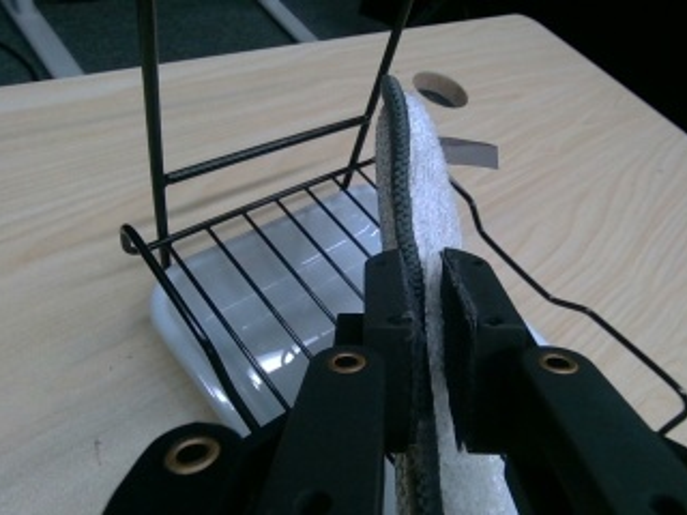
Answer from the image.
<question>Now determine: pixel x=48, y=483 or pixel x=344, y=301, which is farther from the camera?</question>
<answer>pixel x=344, y=301</answer>
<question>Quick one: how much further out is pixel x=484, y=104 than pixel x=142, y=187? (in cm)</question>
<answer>about 14.3 centimeters</answer>
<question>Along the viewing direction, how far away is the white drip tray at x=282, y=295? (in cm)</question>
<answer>about 22.3 centimeters</answer>
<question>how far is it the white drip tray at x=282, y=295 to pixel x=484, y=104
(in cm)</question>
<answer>about 27.1 centimeters</answer>
